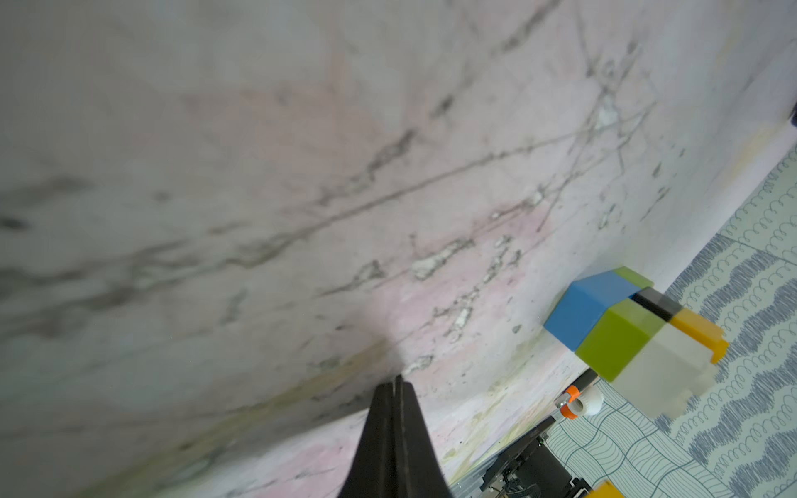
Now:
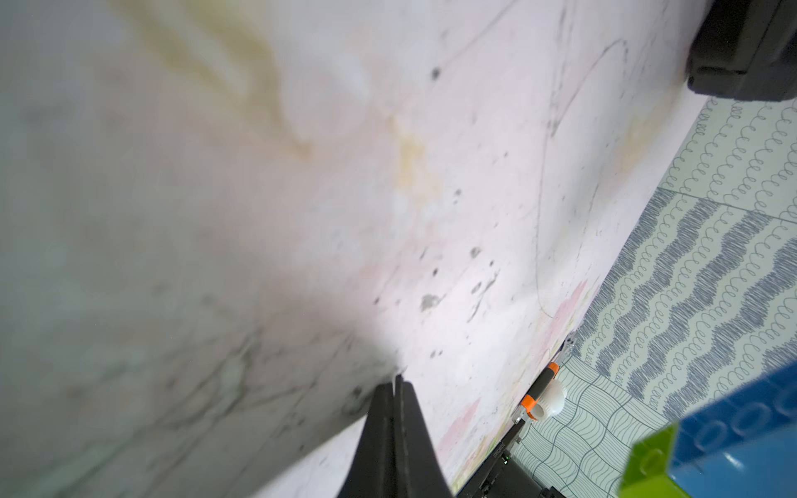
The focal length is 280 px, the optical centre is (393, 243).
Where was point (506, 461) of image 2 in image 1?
[540, 444]
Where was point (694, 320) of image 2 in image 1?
[735, 364]
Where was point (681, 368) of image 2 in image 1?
[714, 409]
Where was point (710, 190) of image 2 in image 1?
[769, 244]
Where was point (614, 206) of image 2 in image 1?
[706, 210]
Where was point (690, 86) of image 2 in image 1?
[793, 123]
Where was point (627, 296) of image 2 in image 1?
hidden
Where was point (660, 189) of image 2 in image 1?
[718, 236]
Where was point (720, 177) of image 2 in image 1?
[781, 233]
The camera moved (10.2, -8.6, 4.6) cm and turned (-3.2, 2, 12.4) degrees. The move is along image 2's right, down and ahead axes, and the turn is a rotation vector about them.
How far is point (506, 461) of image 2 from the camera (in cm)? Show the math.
In image 1: (540, 444)
Lens distortion: small, but non-square pixels can throw off triangulation
Depth ≈ 40.8 cm
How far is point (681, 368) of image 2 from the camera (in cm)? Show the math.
In image 1: (714, 409)
Lens distortion: small, but non-square pixels can throw off triangulation
Depth ≈ 49.8 cm
